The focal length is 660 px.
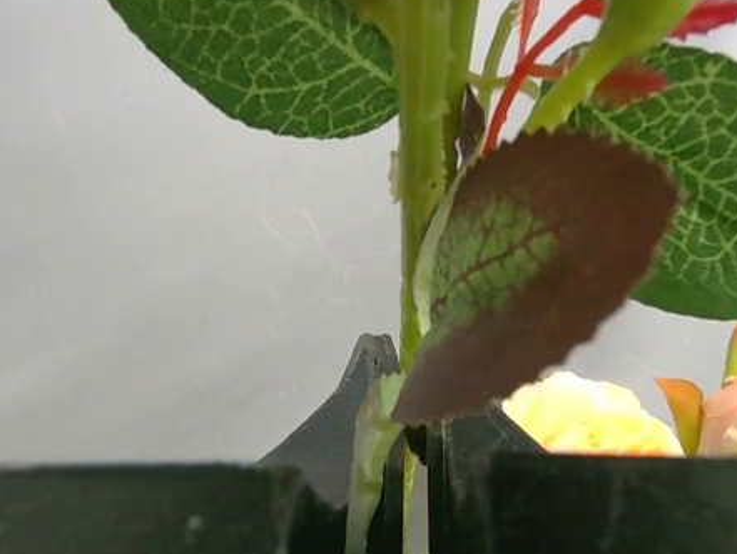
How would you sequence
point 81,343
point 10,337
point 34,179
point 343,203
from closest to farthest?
point 34,179 → point 10,337 → point 81,343 → point 343,203

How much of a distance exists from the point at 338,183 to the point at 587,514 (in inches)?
17.12

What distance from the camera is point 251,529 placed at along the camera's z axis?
0.108 ft

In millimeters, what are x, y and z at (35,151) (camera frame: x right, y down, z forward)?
(-143, -54, 295)

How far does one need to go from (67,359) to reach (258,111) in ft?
1.030

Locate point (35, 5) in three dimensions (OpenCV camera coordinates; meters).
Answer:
(-0.129, -0.105, 0.265)

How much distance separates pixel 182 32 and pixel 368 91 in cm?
2.8

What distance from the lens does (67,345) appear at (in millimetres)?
366

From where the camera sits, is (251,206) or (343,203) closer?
(251,206)

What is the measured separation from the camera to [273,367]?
55.2 centimetres

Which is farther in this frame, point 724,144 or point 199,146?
point 199,146

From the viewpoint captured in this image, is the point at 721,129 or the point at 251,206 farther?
the point at 251,206

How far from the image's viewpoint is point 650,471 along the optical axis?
3.2cm

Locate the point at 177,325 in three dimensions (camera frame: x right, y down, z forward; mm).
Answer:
(-119, 30, 424)

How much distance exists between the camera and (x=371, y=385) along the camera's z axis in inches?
4.40

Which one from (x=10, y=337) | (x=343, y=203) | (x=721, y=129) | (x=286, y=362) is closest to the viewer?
(x=721, y=129)

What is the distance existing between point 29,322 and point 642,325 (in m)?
0.697

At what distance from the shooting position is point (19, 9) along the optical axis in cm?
26.1

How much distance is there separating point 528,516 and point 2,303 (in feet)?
1.127

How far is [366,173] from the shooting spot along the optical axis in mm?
480

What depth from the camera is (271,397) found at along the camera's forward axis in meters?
0.584

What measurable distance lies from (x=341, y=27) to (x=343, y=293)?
47.5 centimetres

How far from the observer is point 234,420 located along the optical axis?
558mm
